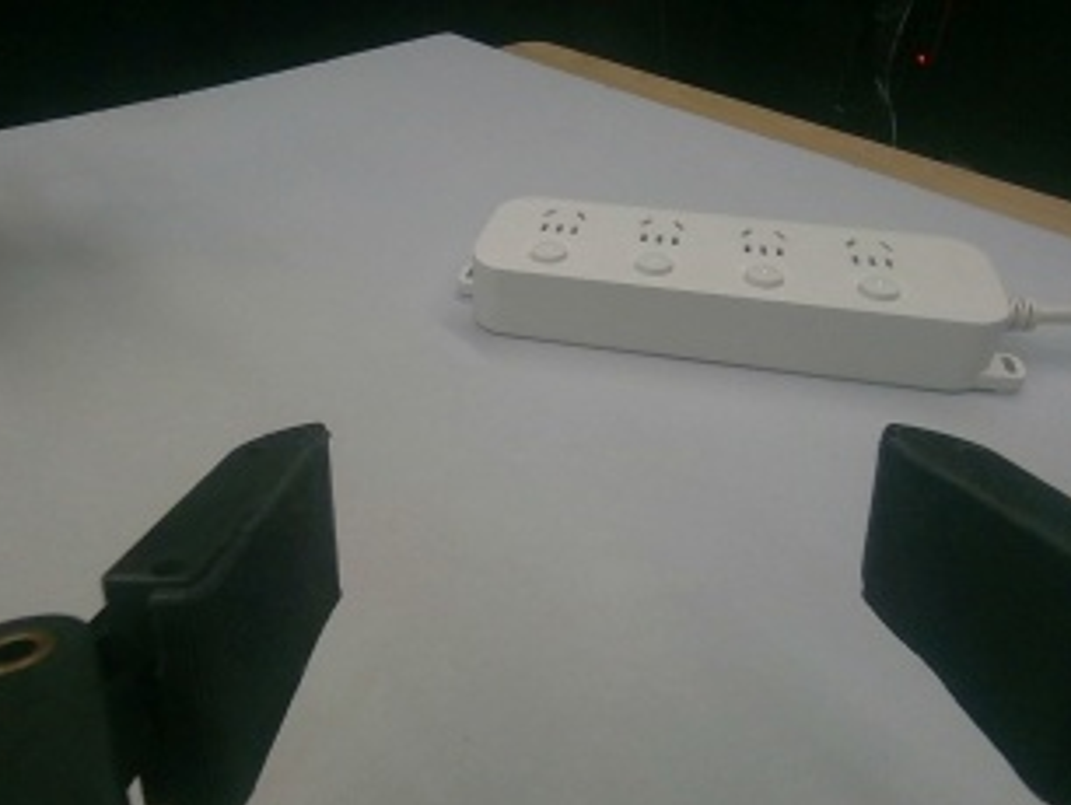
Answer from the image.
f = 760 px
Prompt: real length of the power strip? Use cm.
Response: 19.6 cm.

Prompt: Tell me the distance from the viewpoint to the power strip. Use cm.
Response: 28.1 cm.

